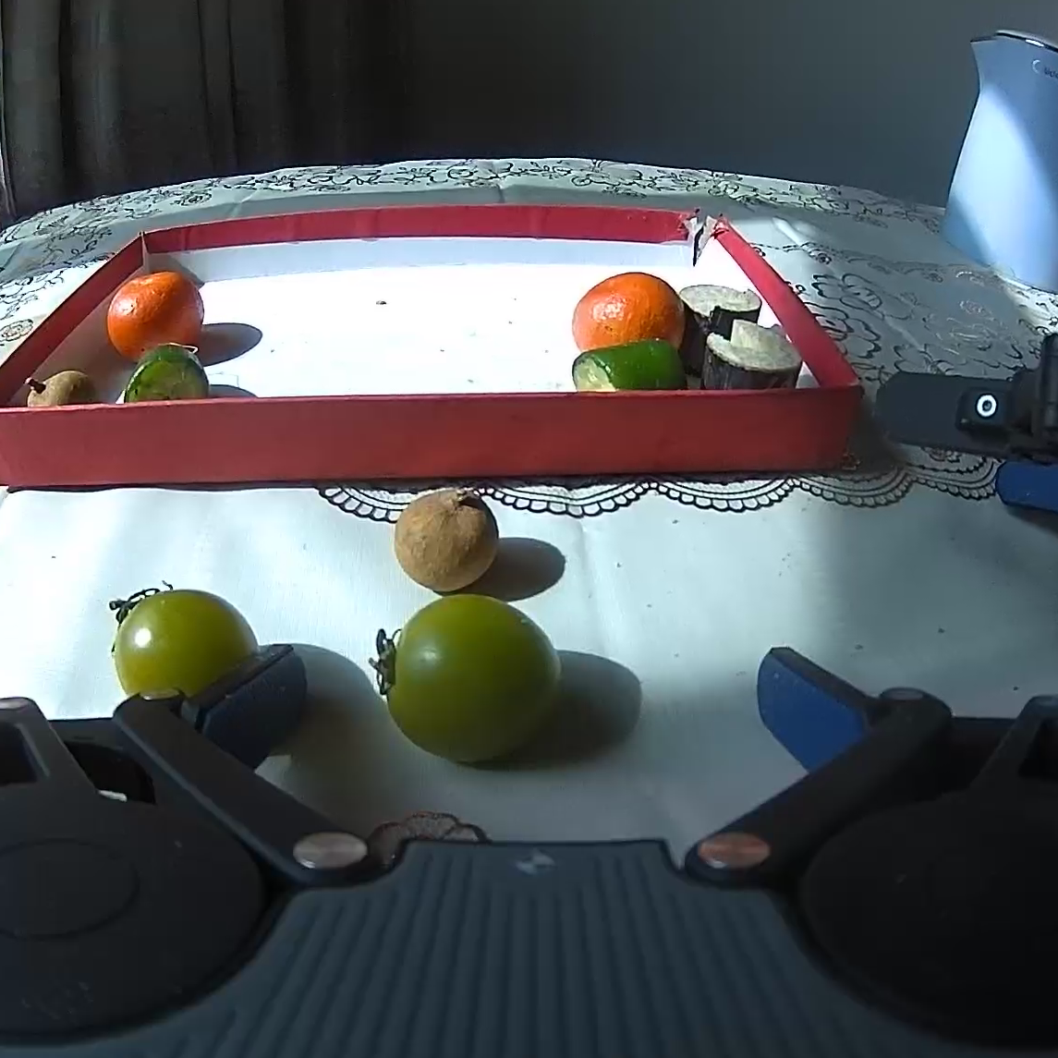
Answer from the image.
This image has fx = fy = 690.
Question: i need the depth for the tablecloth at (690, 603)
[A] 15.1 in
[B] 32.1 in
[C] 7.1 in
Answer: [C] 7.1 in

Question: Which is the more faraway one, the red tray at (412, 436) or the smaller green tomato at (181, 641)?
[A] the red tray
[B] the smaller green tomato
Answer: [A] the red tray

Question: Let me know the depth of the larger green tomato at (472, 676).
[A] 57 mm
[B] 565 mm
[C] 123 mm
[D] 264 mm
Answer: [C] 123 mm

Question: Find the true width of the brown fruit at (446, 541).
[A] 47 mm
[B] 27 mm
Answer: [B] 27 mm

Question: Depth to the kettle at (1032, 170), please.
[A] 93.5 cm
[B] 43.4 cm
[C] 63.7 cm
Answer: [B] 43.4 cm

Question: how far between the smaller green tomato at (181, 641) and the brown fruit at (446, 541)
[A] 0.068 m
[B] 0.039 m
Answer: [A] 0.068 m

